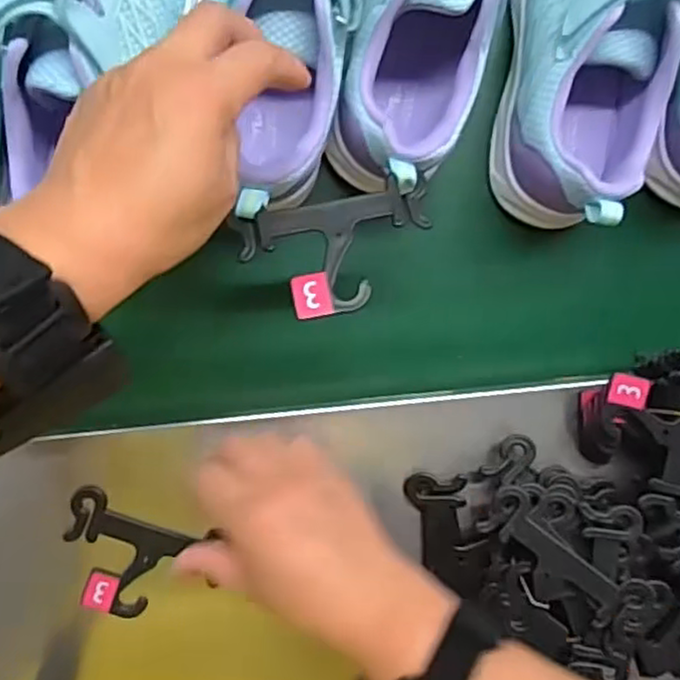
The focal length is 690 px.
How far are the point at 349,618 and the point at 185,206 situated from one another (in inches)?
7.91

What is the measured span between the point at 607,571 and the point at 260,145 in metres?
0.32

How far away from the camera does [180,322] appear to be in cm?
43.7

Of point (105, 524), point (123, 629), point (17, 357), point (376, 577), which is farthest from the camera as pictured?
point (123, 629)

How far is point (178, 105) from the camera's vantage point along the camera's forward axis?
24.0 centimetres

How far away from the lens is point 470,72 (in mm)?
379

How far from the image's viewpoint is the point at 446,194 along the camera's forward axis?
0.45 metres

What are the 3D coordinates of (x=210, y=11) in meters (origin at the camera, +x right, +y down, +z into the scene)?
(-0.051, -0.129, 0.268)

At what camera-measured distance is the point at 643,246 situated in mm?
493

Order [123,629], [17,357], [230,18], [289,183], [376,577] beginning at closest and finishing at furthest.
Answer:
1. [17,357]
2. [230,18]
3. [376,577]
4. [289,183]
5. [123,629]

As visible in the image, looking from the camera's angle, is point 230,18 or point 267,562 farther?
point 267,562

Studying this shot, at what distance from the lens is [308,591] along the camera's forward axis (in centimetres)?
32.5

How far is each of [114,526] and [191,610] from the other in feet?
0.33

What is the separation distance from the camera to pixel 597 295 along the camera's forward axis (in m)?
0.50

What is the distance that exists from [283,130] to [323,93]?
49 mm

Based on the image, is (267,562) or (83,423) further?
(83,423)

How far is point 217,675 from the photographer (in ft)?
1.54

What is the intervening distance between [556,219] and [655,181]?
0.07 meters

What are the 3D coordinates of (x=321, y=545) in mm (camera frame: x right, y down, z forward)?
(-10, 98, 330)

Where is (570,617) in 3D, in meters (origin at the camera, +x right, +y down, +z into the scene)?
(0.133, 0.163, 0.414)

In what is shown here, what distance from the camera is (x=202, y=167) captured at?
247 millimetres

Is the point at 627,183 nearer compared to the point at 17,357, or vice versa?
the point at 17,357

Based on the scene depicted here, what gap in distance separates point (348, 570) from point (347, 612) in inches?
0.72
